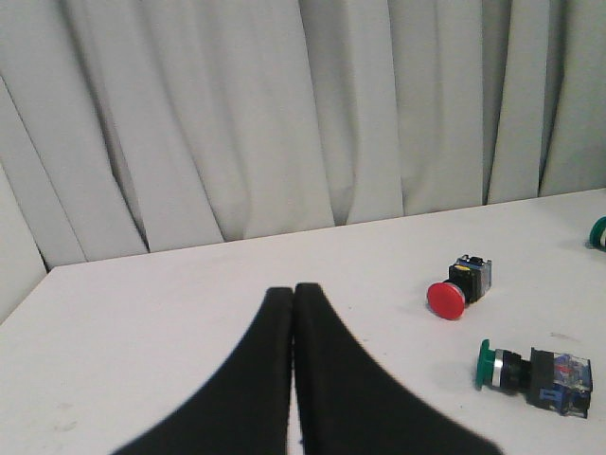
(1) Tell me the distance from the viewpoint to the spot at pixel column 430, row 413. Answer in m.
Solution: The distance from the camera to the spot at pixel column 430, row 413 is 0.064 m.
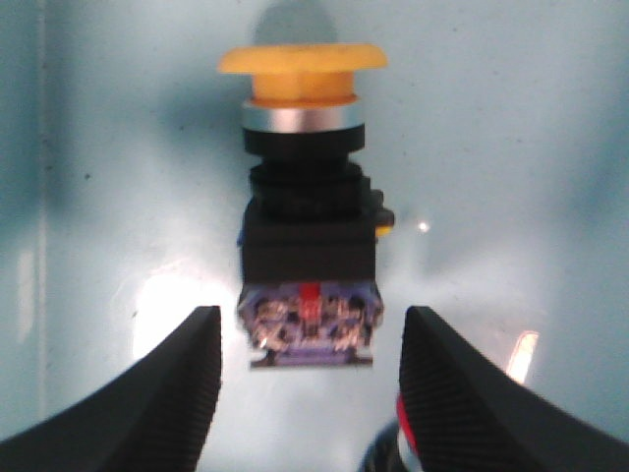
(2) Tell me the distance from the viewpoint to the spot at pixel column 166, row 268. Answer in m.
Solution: The distance from the camera to the spot at pixel column 166, row 268 is 0.150 m.
